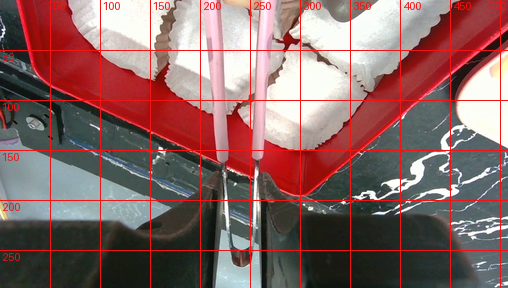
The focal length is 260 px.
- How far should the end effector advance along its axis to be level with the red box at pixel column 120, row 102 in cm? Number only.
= 5.7
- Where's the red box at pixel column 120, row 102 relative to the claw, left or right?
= left
